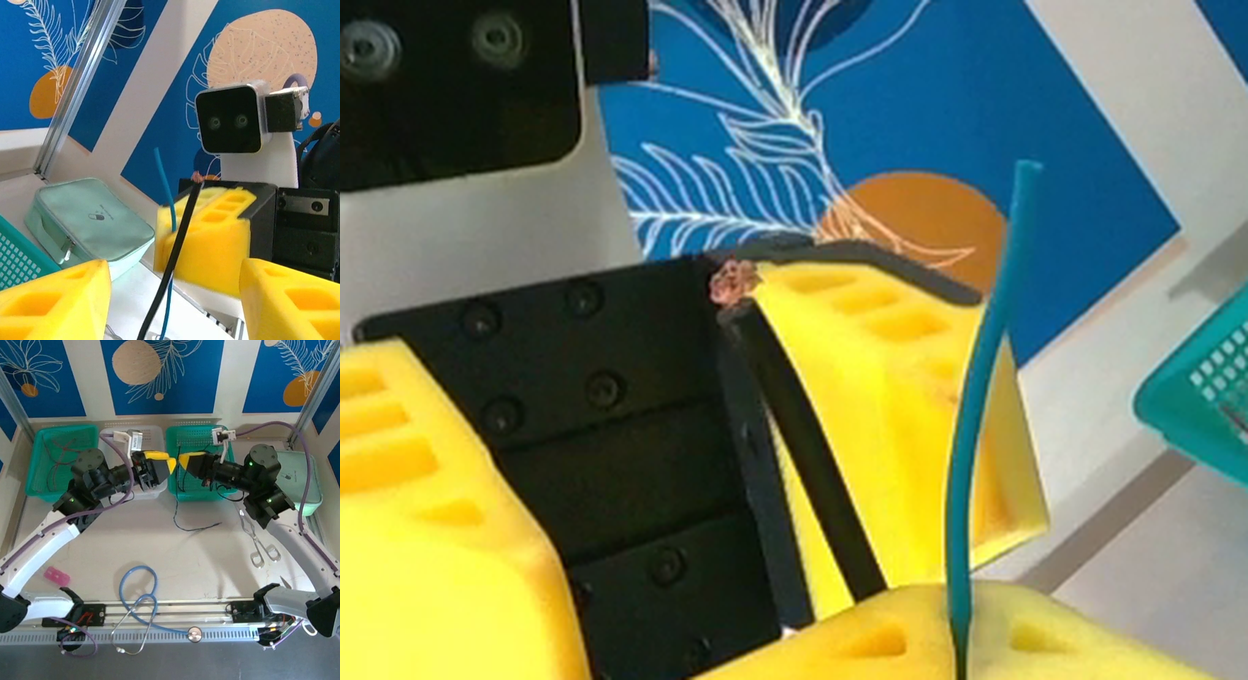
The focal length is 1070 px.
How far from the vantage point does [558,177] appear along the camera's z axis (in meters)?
0.175

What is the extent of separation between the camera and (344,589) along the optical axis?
97 millimetres

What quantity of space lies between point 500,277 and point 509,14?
0.041 metres

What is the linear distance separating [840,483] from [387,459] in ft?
0.192

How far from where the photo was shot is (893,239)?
2.485ft

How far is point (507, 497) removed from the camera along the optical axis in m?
0.105

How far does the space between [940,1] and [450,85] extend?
0.610 meters

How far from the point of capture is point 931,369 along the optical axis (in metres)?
0.129

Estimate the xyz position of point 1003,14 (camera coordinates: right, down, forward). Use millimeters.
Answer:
(147, -230, 728)

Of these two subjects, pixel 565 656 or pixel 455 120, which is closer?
pixel 565 656

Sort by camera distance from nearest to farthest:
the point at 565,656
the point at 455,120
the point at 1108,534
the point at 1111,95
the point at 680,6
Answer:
the point at 565,656 < the point at 455,120 < the point at 680,6 < the point at 1111,95 < the point at 1108,534

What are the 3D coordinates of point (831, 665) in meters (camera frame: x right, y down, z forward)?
(0.003, 0.023, 0.078)

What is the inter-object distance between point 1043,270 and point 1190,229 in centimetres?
12.5

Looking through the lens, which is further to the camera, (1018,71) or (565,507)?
(1018,71)

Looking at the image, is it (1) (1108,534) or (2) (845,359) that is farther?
(1) (1108,534)

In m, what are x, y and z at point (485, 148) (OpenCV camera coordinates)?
(-0.046, -0.030, 0.168)

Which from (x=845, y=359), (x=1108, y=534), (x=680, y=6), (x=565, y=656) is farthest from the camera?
(x=1108, y=534)

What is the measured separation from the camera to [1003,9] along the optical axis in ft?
2.385

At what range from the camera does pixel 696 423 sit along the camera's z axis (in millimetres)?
179

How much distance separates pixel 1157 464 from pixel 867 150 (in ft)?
1.114

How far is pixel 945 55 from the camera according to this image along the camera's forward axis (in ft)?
2.393

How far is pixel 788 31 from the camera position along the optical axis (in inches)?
28.02

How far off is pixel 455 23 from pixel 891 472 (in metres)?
0.091
